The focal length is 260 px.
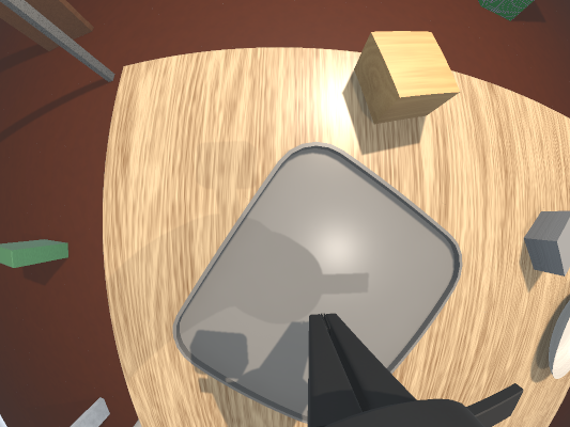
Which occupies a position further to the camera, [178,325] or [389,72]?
[178,325]

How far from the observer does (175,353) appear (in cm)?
18.5

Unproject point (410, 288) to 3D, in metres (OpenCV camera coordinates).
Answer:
(0.098, 0.060, 0.179)

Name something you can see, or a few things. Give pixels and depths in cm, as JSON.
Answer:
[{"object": "tray", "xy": [316, 265], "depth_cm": 18.0}, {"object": "cube", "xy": [403, 75], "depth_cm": 13.0}]

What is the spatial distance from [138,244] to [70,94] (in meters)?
1.614

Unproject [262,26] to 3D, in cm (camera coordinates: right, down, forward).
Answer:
(-11.5, -91.2, 100.5)

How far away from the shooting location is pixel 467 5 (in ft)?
3.230

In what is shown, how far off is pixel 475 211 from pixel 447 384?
0.582 ft

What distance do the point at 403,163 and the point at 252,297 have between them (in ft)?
0.504

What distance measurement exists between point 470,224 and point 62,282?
5.587 ft

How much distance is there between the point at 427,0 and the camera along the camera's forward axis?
990 millimetres

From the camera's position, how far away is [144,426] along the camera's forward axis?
18.6 cm

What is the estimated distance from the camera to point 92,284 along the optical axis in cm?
102.3

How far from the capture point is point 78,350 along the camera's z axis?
102.8cm

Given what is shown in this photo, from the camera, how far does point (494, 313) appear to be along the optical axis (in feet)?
0.592

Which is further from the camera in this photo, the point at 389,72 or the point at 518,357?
the point at 518,357

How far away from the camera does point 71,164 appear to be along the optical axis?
40.25 inches

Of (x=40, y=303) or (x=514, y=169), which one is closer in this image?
(x=514, y=169)
